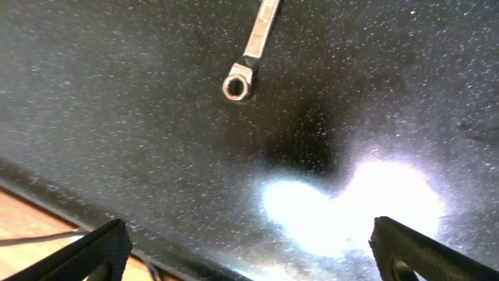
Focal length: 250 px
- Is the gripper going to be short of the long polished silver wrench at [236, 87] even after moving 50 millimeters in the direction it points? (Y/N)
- Y
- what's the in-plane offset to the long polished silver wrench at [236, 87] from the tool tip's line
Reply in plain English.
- The end effector points straight at the long polished silver wrench at [236, 87] after shifting 13 millimeters left and 29 millimeters up.
